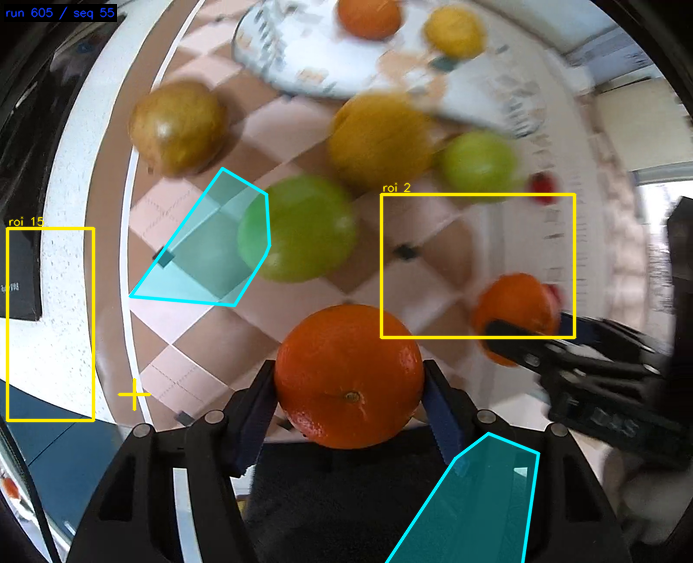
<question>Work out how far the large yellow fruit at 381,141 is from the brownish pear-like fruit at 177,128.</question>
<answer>~4.2in.</answer>
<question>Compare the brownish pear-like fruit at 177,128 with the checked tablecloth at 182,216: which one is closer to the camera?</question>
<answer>The brownish pear-like fruit.</answer>
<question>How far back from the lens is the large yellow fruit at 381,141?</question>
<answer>~4.4in.</answer>
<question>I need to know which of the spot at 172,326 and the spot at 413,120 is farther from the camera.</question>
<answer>The spot at 172,326.</answer>
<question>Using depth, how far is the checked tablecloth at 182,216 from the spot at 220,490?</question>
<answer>~6.5in.</answer>
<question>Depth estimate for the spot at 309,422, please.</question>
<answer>~3.5in.</answer>
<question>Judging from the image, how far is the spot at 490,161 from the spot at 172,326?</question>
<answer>~9.3in.</answer>
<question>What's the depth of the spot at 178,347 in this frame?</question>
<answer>~6.2in.</answer>
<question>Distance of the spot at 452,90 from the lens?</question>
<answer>~6.4in.</answer>
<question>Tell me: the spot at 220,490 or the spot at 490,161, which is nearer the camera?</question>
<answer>The spot at 220,490.</answer>
